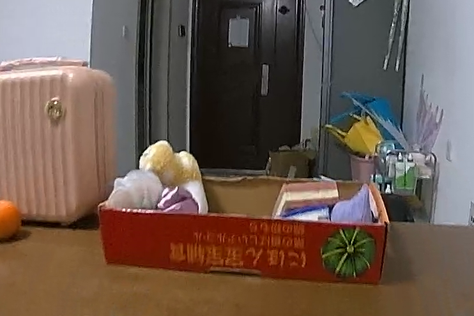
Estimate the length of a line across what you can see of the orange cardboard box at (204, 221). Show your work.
Actual size ≈ 32.3 cm
Endpoints: (99, 214), (387, 235)
Size in pixels = √((387 − 99)² + (235 − 214)²) = 289 px
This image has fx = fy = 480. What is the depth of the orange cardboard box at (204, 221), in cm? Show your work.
Depth = focal length × actual size / size in pixels = 480 × 32.3 / 289 = 53.6 cm
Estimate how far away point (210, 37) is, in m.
4.678
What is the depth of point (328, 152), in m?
3.220
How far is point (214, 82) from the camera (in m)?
4.797
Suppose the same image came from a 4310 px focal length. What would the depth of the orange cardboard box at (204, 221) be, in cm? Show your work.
Depth = focal length × actual size / size in pixels = 4310 × 32.3 / 289 = 481.7 cm
